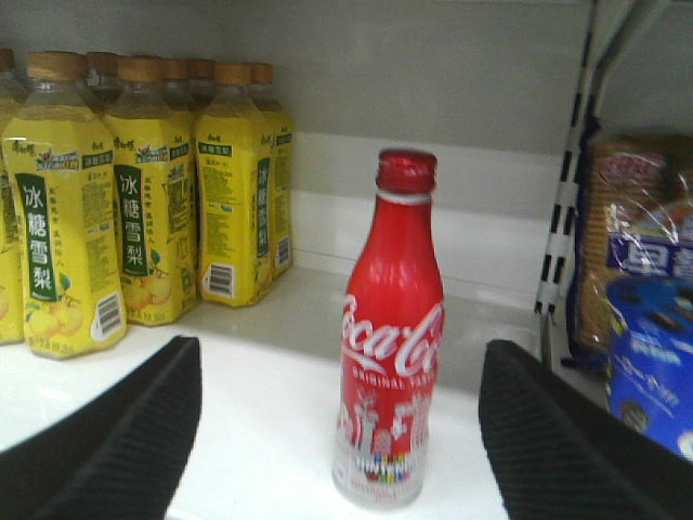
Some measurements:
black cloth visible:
no
